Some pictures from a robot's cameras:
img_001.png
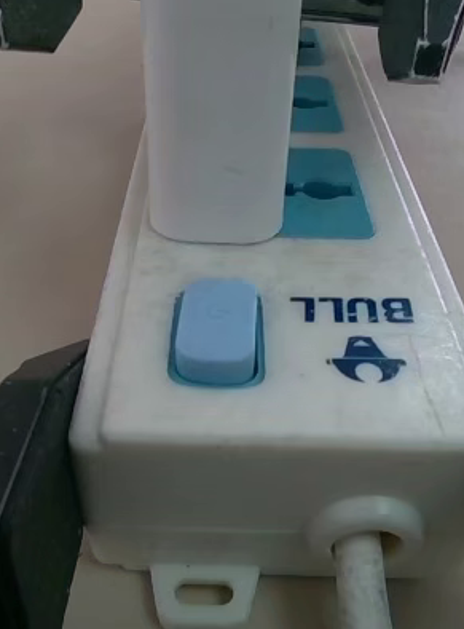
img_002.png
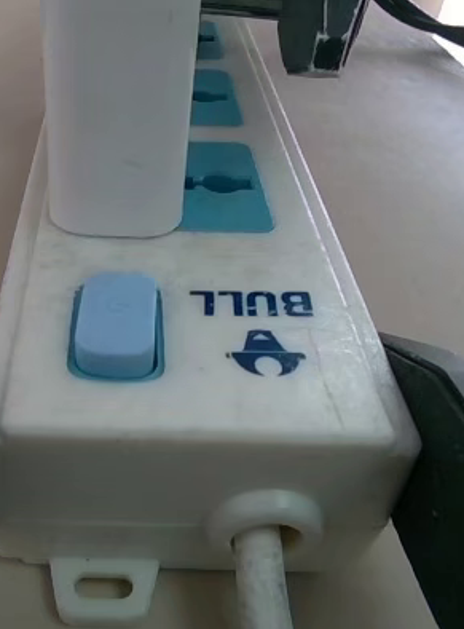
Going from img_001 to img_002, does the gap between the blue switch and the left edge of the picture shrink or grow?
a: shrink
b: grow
a
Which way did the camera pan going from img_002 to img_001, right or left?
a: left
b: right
a
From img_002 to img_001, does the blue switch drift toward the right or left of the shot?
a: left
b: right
b
